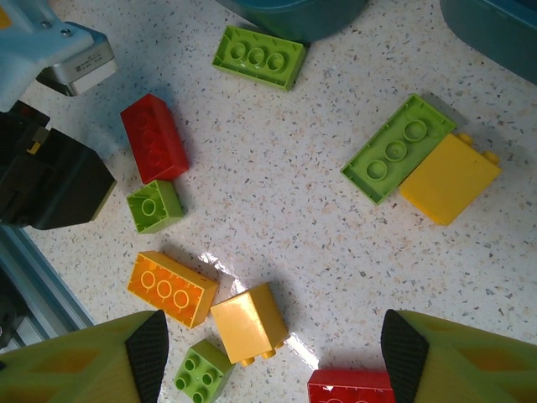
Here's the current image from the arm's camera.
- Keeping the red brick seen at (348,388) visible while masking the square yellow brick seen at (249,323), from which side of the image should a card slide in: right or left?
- left
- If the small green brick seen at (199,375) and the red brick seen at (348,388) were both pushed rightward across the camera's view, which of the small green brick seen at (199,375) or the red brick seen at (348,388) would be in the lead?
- the red brick
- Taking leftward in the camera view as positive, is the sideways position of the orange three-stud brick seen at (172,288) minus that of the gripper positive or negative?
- positive
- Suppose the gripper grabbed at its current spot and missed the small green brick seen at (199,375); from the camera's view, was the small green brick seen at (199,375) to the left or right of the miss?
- left
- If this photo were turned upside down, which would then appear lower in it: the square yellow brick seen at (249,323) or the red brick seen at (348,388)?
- the square yellow brick
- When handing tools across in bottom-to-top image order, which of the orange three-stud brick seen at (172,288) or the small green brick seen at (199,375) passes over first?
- the small green brick
